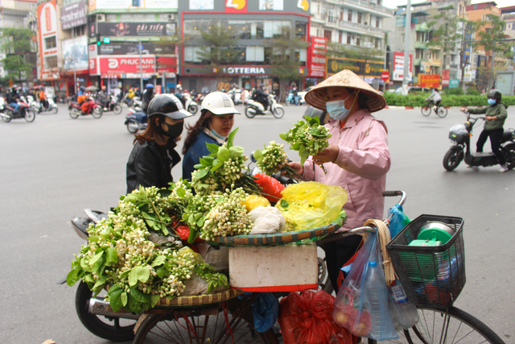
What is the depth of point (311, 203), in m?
1.887
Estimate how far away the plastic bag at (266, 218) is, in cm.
170.2
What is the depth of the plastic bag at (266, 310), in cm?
205.1
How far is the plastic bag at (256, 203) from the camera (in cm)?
183.9
